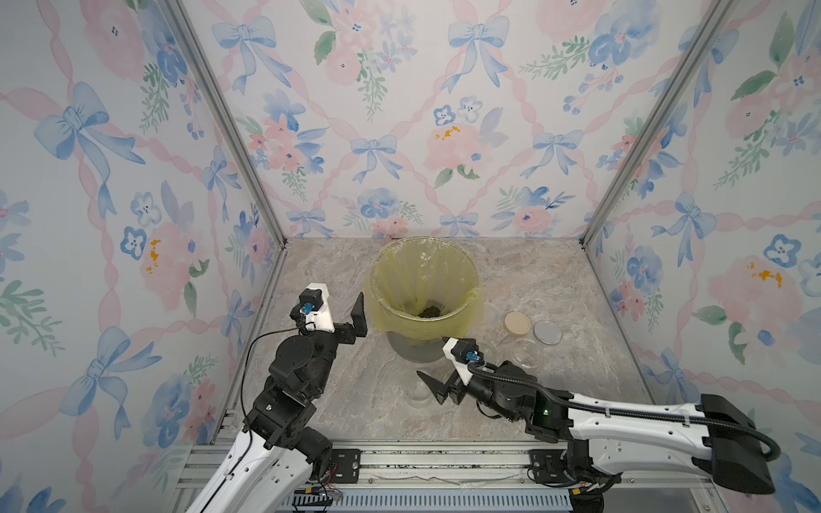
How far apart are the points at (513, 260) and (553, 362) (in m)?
0.40
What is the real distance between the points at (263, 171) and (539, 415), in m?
1.04
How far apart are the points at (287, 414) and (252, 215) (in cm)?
80.0
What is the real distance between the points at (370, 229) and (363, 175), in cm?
23.7
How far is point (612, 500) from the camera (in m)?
0.72
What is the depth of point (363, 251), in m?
1.20
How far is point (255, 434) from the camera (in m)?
0.48
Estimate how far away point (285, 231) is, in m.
1.24
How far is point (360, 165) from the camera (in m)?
1.03
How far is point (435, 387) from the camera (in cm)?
61.3
